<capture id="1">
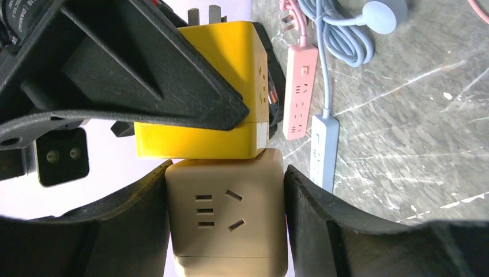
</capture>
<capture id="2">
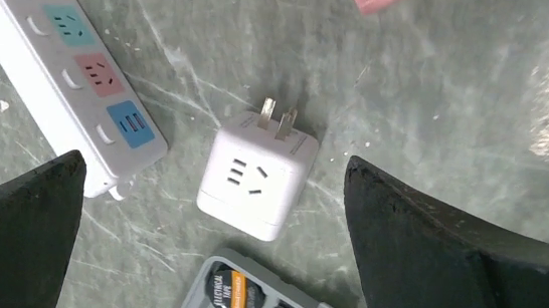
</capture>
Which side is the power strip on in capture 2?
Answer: left
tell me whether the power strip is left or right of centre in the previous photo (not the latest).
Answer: right
